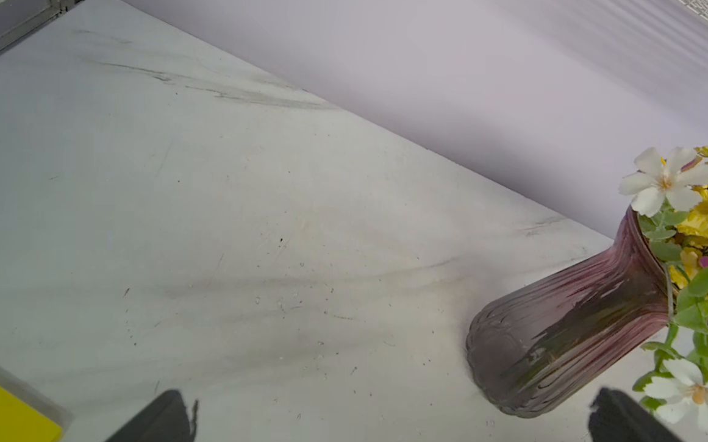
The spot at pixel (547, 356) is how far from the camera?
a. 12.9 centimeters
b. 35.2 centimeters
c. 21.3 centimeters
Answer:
b
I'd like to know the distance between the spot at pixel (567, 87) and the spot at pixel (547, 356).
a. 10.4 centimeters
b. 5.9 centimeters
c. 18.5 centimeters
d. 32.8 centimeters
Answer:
d
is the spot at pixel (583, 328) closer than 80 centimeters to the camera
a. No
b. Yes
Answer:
b
